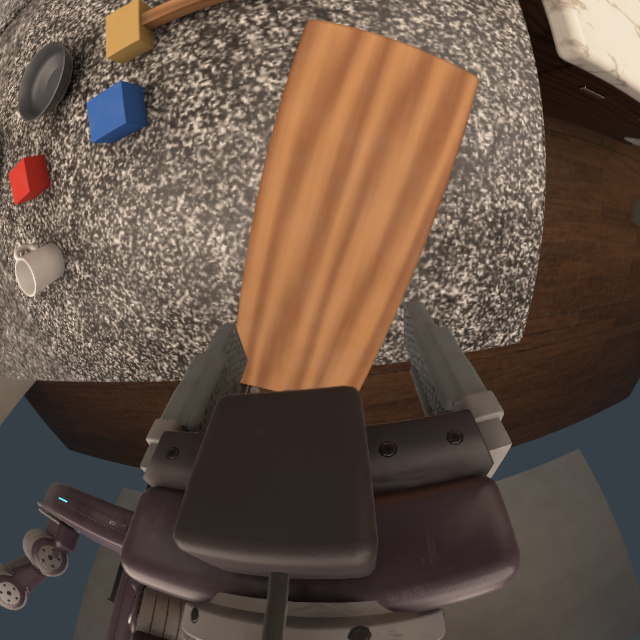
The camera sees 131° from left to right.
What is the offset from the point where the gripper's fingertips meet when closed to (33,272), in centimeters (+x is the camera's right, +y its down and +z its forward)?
(-50.8, -9.2, 14.4)

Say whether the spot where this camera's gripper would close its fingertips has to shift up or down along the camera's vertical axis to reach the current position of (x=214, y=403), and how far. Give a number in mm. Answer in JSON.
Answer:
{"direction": "down", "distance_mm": 30}

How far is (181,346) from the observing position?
0.480 metres

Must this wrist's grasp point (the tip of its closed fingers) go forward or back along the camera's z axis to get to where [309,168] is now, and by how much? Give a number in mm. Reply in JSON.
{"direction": "forward", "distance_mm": 154}

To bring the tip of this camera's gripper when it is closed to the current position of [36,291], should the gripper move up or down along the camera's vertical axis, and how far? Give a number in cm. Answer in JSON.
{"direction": "up", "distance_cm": 6.0}

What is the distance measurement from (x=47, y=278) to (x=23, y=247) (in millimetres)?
105

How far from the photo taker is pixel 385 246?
36.3cm

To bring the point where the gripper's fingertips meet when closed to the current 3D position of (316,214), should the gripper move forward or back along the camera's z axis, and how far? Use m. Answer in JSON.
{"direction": "forward", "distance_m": 0.185}

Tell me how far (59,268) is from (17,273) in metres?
0.100

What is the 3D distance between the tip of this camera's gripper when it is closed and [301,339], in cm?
28.8

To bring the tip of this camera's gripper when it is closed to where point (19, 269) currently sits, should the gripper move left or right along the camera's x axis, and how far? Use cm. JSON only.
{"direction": "left", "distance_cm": 57.9}

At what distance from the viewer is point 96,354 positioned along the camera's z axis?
50.4 centimetres

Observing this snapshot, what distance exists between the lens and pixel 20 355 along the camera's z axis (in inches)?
21.06

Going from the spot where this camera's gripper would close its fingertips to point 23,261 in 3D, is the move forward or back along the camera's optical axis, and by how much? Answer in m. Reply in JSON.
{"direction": "forward", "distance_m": 0.150}

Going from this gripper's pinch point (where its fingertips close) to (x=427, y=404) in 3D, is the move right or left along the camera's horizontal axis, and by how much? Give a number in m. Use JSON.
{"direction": "right", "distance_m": 0.046}

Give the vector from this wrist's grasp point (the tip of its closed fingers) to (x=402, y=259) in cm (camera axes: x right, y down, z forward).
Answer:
(11.5, -9.2, 21.4)

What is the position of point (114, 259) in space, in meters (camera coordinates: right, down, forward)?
(-0.360, -0.106, 0.389)

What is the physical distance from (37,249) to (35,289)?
0.269ft

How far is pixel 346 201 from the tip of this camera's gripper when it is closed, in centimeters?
23.9

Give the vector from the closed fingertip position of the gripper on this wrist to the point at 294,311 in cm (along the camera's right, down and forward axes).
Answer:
(-3.9, -2.0, 25.9)
